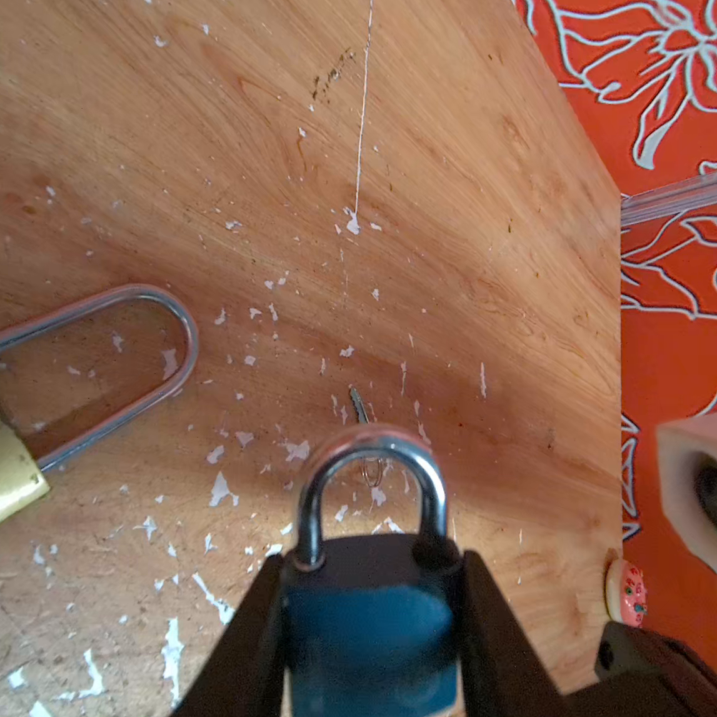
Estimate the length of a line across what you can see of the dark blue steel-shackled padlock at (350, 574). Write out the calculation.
True size ~ 3.5 cm
Endpoints: (282, 576), (459, 571)
Size in pixels = sqrt((459 - 282)**2 + (576 - 571)**2) = 177 px
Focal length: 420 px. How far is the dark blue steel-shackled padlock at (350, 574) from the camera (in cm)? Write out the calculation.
Depth = focal length * true size / size in pixels = 420 * 3.5 / 177 = 8.3 cm
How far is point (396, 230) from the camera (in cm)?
29.8
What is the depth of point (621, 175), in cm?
71.5
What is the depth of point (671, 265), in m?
0.705
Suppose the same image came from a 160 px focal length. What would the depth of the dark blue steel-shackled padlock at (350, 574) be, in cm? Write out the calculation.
Depth = focal length * true size / size in pixels = 160 * 3.5 / 177 = 3.2 cm
